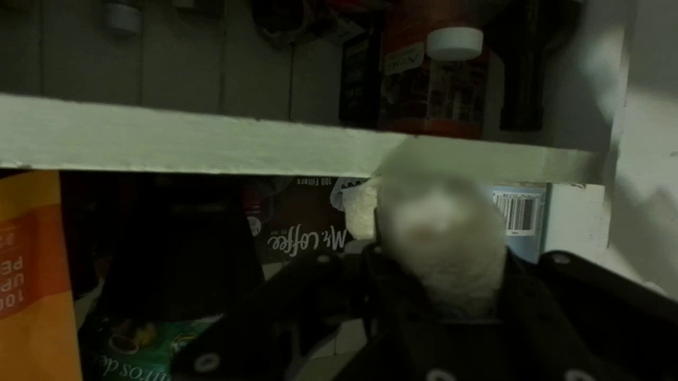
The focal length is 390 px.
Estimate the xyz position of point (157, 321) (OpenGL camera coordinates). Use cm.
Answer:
(-10.1, -7.1, -21.3)

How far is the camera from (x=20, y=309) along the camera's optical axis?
6.62 inches

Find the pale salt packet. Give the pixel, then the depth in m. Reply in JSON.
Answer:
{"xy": [451, 248], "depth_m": 0.118}

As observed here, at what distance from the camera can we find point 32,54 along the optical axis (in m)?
0.35

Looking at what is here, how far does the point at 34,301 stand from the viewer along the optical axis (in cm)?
17.4

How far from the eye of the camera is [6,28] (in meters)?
0.34

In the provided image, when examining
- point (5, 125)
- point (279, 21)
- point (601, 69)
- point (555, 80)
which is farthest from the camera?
point (279, 21)

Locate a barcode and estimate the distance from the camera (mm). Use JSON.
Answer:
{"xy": [521, 216], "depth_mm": 290}

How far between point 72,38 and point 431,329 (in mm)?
427

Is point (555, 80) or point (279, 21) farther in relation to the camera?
point (279, 21)

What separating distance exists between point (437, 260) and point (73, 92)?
39.7 centimetres

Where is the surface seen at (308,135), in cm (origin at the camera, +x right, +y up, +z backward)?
(-1.4, 2.3, -15.8)

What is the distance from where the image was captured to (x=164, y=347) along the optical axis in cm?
20.8

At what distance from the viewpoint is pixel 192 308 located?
0.722 ft

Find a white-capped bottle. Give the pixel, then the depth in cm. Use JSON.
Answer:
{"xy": [455, 44], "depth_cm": 27.4}

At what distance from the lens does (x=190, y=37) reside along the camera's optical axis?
40.8cm

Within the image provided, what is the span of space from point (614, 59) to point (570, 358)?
0.880 ft

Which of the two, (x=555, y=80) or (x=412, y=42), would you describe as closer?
(x=555, y=80)

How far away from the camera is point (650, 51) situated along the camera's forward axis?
0.23 metres

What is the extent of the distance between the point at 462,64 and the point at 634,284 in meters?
0.29
